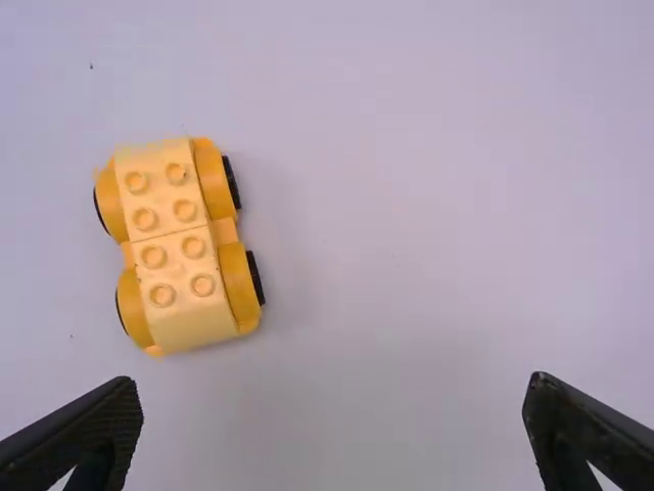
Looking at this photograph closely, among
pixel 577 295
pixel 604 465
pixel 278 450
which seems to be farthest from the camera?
pixel 577 295

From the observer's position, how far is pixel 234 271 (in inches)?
6.65

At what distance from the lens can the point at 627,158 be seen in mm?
242

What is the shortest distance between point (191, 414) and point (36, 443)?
13.3cm

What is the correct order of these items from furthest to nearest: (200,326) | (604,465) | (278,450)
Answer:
(278,450), (200,326), (604,465)

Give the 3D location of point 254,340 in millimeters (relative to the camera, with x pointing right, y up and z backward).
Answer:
(-36, -44, -197)

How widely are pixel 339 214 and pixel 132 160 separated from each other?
0.10m

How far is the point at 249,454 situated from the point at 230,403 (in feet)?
0.08

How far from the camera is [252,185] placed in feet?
0.69

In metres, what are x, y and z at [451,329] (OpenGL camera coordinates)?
(0.064, -0.042, -0.210)

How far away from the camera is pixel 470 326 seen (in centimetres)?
21.2

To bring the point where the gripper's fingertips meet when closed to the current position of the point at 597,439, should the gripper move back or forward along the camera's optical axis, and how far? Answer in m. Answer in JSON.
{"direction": "back", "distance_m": 0.025}

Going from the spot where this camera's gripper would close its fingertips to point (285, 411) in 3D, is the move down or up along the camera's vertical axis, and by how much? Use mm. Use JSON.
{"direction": "down", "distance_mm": 43}

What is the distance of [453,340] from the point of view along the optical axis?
8.24 inches

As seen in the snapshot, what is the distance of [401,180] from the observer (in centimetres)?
22.0

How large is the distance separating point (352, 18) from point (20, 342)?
0.24 m

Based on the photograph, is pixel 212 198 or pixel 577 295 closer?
pixel 212 198

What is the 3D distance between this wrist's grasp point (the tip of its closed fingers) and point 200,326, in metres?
0.09

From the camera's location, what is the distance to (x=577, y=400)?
0.08 metres

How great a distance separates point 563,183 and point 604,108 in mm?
60

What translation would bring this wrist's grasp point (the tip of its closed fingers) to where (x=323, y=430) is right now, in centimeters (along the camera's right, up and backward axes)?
(-0.3, -5.2, -9.9)

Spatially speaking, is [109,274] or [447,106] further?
[447,106]

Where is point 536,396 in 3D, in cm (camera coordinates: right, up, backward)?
(4.7, -3.3, -8.9)

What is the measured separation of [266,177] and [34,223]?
0.376 ft

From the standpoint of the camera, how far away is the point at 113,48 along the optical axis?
0.694ft

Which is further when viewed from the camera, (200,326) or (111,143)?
(111,143)

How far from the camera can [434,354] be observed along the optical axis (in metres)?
0.21
